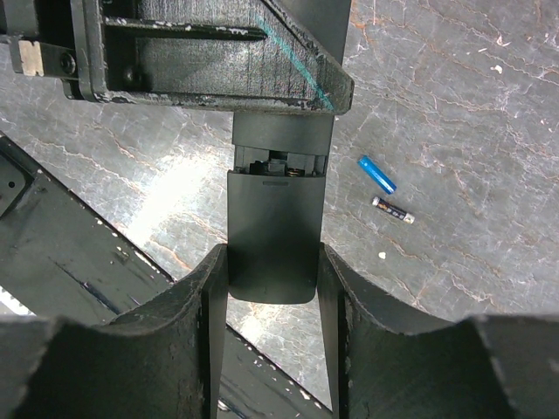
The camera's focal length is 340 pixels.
The real width of the small dark battery cover at 274,223 is roughly 3.7 cm.
End to end, the small dark battery cover at 274,223 spans about 5.4 cm.
